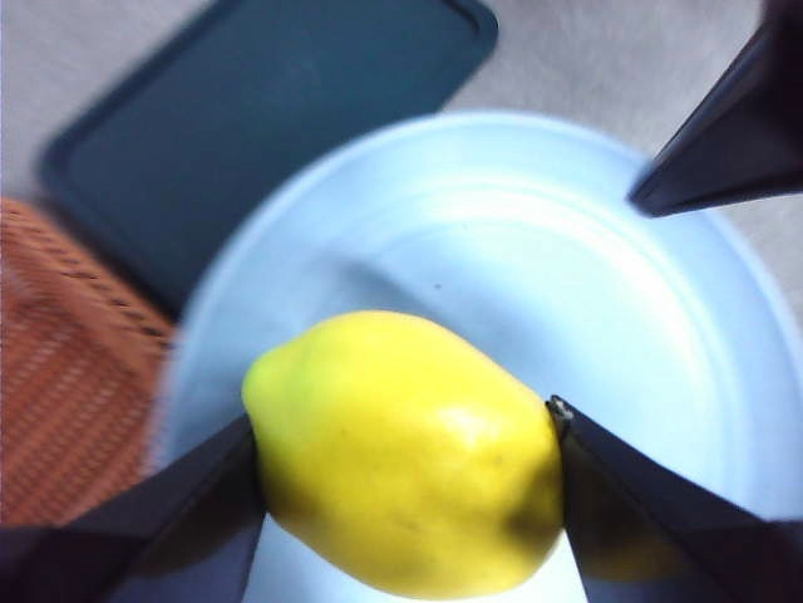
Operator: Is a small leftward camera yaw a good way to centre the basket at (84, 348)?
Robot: Yes
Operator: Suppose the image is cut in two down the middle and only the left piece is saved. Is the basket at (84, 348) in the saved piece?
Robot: Yes
